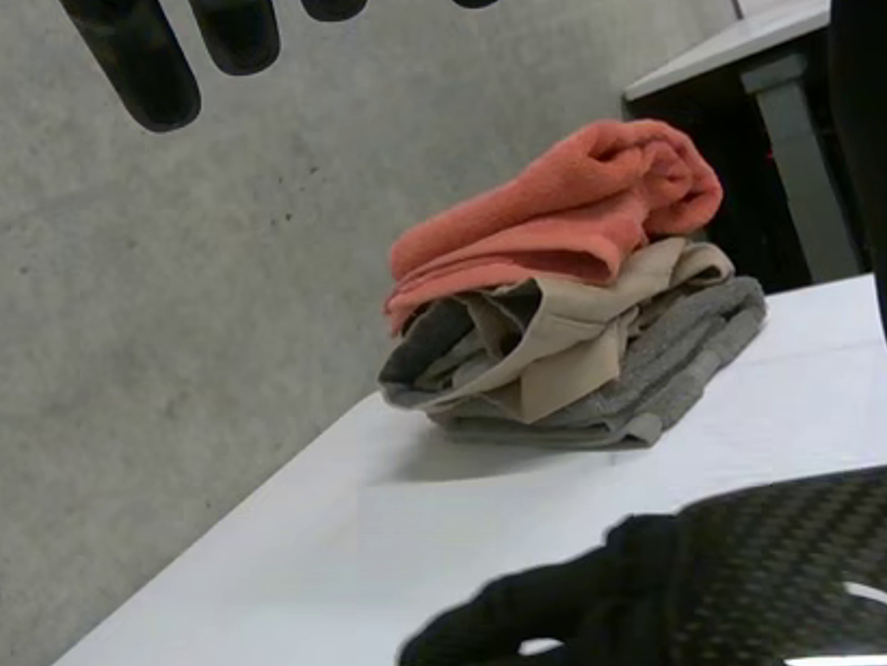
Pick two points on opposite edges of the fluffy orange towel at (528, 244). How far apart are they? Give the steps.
True size ≈ 24.3 cm
Edges: (392, 324), (693, 148)
Size in pixels = √((693 − 392)² + (324 − 148)²) = 349 px
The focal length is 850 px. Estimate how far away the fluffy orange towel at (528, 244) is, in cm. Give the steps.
Depth = focal length × true size ÷ size in pixels = 850 × 24.3 ÷ 349 = 59.2 cm
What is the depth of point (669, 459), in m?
0.51
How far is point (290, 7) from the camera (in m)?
0.95
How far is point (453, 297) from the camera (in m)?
0.57
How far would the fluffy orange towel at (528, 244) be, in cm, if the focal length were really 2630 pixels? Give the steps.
Depth = focal length × true size ÷ size in pixels = 2630 × 24.3 ÷ 349 = 183.1 cm
